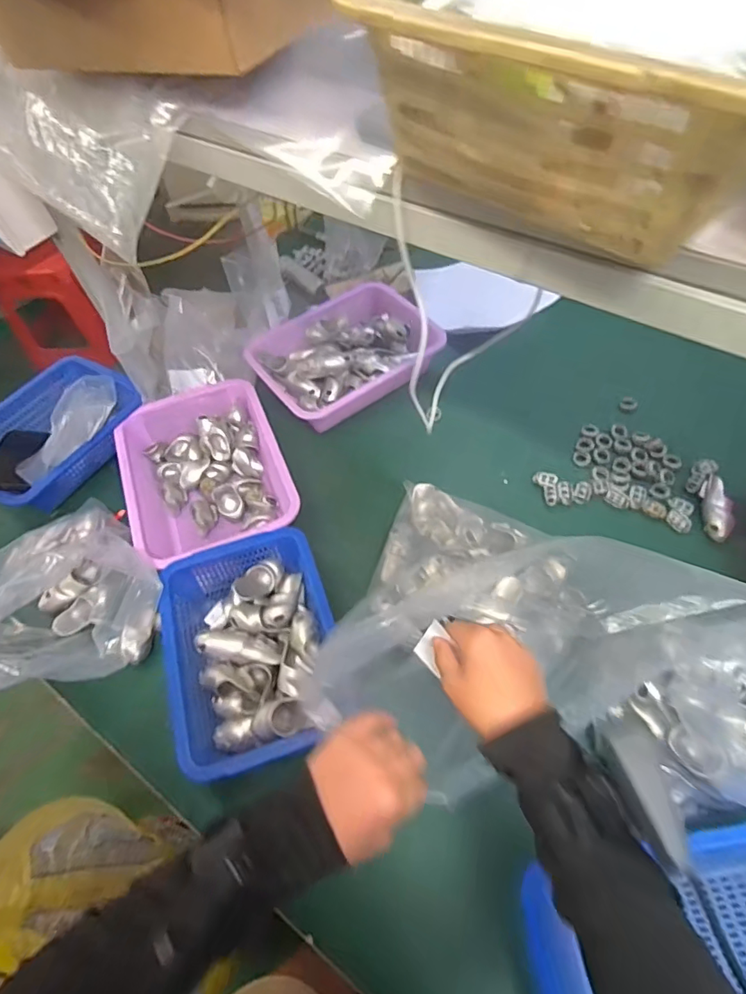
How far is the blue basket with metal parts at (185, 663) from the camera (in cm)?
61.3
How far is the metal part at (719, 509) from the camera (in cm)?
72.8
